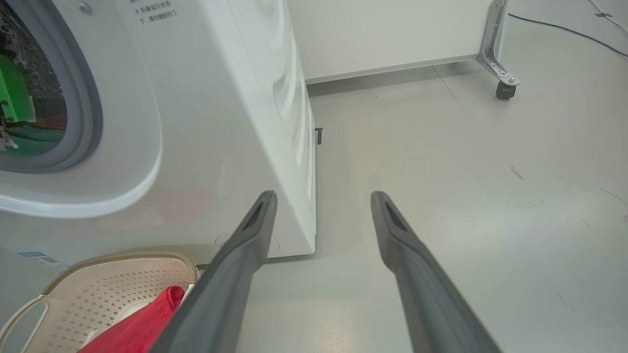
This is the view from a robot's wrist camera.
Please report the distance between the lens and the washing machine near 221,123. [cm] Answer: 23.3
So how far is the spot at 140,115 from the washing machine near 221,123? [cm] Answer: 8.7
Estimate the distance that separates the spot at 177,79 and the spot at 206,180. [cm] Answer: 12.0
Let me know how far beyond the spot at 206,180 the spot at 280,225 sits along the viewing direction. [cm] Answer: 7.6
